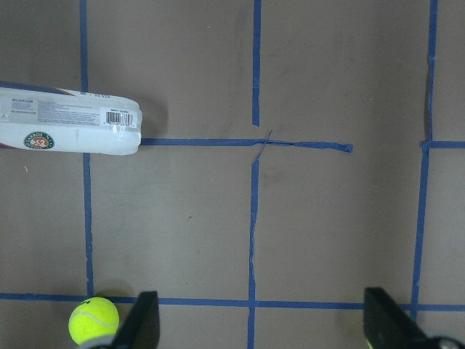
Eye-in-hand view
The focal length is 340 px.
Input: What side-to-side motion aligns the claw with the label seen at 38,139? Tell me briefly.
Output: Something like 24.8 centimetres left.
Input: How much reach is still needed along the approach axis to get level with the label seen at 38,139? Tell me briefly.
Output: Approximately 24.8 centimetres.
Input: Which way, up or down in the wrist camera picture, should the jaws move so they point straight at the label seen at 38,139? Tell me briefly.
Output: In the picture, up.
